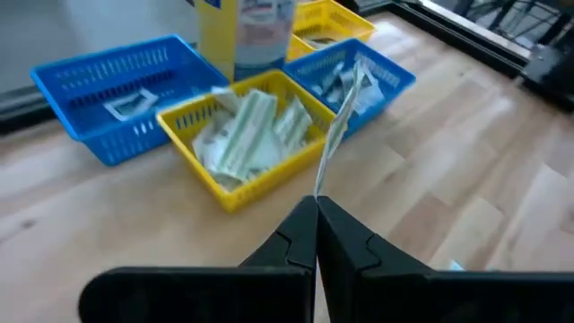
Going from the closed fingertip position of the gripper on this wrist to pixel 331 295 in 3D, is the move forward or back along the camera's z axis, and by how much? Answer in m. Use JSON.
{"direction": "back", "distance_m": 0.029}

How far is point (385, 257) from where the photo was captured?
0.06m

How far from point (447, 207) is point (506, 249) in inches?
2.73

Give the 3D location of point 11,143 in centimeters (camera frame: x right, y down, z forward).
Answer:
(-27.7, -2.1, 28.6)

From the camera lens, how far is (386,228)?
0.975 feet

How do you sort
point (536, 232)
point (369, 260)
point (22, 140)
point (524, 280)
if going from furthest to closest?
point (536, 232) > point (22, 140) > point (369, 260) > point (524, 280)

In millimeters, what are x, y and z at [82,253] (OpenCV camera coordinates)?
(-168, 73, 233)

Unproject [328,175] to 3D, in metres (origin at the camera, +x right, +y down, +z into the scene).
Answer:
(0.045, 0.013, 0.329)

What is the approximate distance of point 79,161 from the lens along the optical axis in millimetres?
285

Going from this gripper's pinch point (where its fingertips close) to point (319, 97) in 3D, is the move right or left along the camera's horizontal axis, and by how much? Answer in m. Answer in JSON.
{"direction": "right", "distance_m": 0.024}

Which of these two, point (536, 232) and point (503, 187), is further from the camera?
point (503, 187)

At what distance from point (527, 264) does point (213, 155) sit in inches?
13.17

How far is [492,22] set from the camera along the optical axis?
219.5 centimetres

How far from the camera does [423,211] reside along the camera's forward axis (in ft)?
1.04

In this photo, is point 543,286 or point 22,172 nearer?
point 543,286

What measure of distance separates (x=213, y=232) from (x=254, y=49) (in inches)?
7.43

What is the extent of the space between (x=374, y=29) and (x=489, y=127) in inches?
9.17

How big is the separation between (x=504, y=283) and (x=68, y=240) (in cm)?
29.4

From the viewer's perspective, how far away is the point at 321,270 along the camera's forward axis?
92 millimetres

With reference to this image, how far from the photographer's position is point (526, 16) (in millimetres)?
2278

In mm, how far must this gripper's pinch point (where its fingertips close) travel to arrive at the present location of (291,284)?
76

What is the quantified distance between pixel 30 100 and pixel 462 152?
20.43 inches

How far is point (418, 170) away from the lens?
35.7 centimetres

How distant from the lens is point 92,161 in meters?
0.29

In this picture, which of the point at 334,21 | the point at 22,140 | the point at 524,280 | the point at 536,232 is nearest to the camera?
the point at 524,280

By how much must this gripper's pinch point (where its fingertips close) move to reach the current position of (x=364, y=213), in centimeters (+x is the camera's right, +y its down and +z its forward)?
(6.9, 3.2, 19.4)
